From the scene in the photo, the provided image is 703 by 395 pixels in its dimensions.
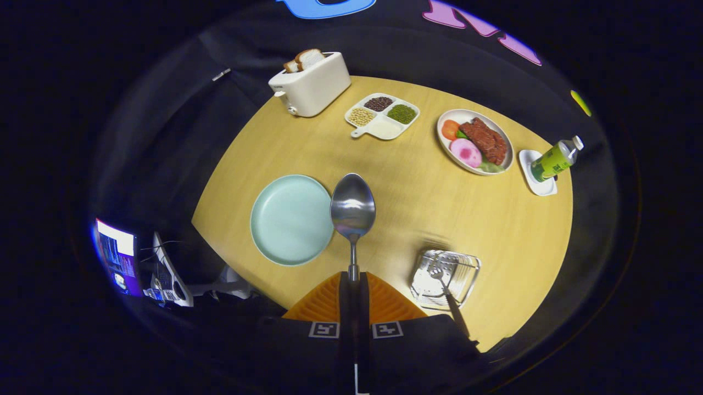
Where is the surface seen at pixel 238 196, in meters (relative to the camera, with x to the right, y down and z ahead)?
(-0.335, -0.028, 0.436)

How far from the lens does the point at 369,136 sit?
0.404 m

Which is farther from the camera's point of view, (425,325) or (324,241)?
(324,241)

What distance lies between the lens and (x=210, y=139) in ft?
2.091

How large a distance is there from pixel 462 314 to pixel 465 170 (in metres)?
0.339

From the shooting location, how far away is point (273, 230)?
0.374 m

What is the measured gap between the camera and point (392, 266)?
1.010 feet

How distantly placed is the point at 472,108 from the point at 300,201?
1.853ft

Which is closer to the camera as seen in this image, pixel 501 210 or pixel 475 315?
pixel 475 315

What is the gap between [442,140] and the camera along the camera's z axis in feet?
1.133

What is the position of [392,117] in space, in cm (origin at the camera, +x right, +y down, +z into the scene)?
(9.3, -25.3, 40.0)

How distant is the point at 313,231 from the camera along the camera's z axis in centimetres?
35.4

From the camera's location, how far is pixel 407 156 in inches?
14.54

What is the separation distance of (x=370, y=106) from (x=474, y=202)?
15.06 inches

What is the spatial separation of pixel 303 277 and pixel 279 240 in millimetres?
108

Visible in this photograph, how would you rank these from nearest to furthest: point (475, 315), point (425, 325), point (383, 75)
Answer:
point (425, 325) < point (475, 315) < point (383, 75)

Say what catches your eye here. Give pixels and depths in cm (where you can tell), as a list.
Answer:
- round wooden tabletop (417, 192): 34.0 cm
- shiny metal spoon (353, 211): 15.5 cm
- silver metal fork (442, 280): 27.7 cm
- wire cutlery holder (467, 263)
- round pale-green plate (285, 230): 36.9 cm

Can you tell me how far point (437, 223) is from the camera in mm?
312
